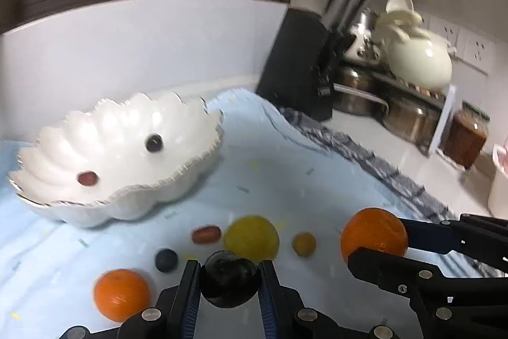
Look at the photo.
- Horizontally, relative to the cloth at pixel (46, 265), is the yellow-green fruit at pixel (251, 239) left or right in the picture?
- right
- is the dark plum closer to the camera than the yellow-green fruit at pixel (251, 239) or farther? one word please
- closer
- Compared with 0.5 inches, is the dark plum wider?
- yes
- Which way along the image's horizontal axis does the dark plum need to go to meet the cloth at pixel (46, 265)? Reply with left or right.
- left
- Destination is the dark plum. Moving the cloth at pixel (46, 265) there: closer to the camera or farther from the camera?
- closer
